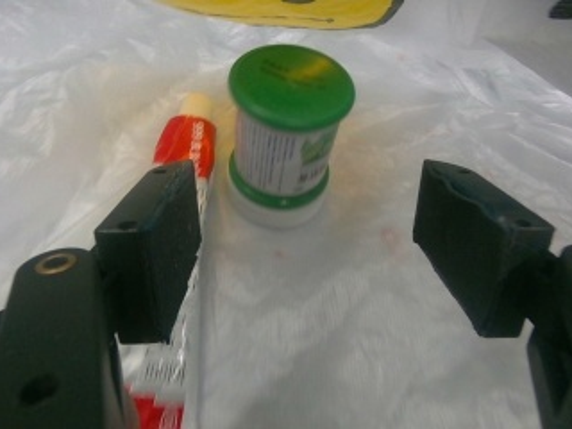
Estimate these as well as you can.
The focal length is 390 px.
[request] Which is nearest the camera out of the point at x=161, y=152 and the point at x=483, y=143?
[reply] The point at x=161, y=152
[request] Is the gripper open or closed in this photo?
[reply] The gripper is open.
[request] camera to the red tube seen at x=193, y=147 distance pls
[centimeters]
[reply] 14.9 cm
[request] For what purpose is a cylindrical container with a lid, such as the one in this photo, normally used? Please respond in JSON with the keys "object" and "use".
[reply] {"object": "cylindrical container with a lid", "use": "storing and protecting its contents"}
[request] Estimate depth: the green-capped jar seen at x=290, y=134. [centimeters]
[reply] 11.6 cm
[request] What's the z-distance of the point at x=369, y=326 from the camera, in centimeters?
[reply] 13.2 cm
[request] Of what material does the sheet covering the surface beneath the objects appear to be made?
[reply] The sheet appears to be made of thin, translucent plastic.
